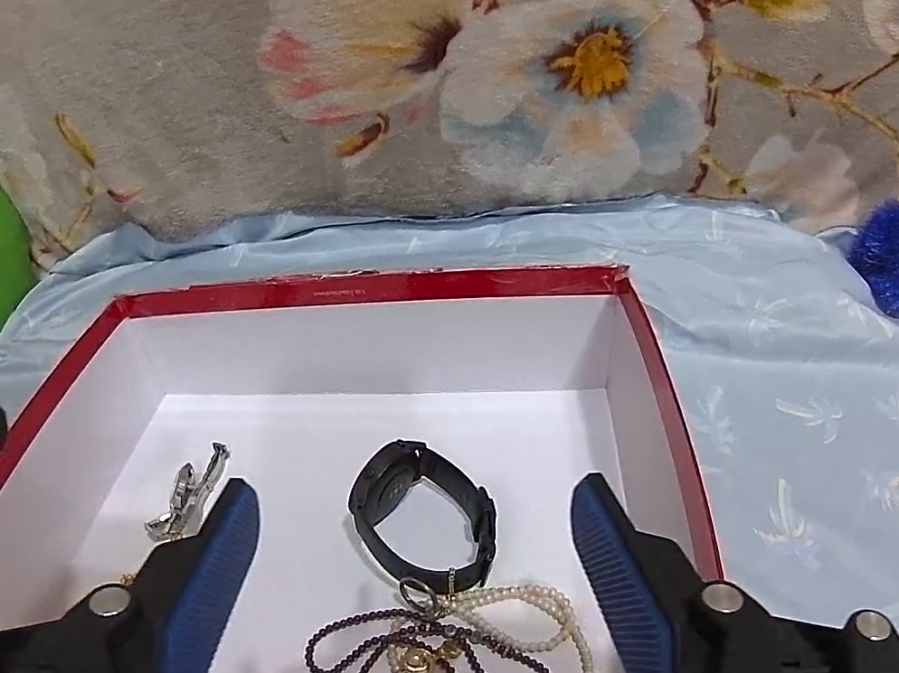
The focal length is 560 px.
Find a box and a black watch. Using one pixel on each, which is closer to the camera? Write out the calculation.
Box: at (530, 374), depth ≈ 34.1 cm
Black watch: at (400, 464), depth ≈ 27.0 cm
Comparison: 27.0 < 34.1
Closer to the camera: black watch
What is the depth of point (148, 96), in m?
0.423
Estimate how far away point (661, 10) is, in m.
0.325
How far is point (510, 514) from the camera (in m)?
0.282
